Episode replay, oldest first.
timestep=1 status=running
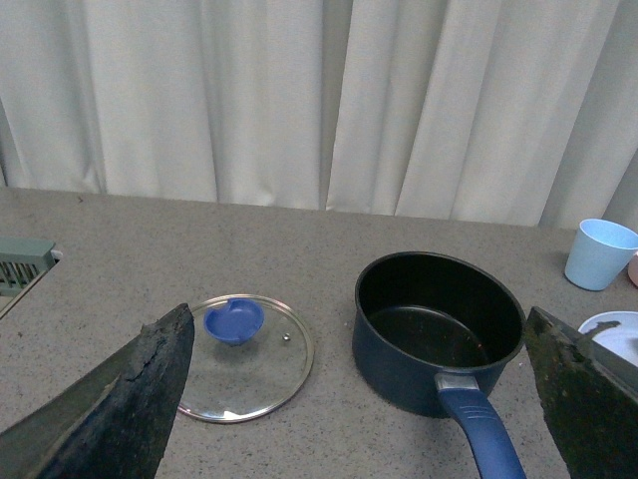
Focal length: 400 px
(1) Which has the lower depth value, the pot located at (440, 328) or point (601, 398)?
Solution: point (601, 398)
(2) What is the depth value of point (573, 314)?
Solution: 0.534 metres
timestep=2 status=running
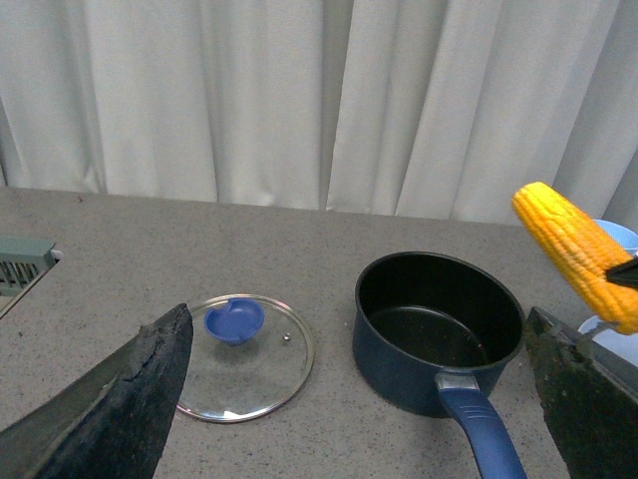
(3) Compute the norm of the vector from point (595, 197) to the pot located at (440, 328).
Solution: 0.450 metres
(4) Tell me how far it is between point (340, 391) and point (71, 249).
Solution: 0.450 metres
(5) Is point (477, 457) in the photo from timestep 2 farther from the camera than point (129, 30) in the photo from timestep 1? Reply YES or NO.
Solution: NO
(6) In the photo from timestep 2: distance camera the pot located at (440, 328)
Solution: 0.480 metres
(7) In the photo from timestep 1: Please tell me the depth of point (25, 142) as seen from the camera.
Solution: 0.675 metres
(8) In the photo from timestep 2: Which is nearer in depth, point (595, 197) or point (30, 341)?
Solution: point (30, 341)
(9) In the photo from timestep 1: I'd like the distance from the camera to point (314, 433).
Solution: 0.365 metres
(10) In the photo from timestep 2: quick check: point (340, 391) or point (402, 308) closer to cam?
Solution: point (340, 391)
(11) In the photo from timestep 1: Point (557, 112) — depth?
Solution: 0.615 metres
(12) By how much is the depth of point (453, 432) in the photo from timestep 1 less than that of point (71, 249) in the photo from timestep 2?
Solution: 0.211 metres
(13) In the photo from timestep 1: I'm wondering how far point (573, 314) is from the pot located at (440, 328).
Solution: 0.207 metres
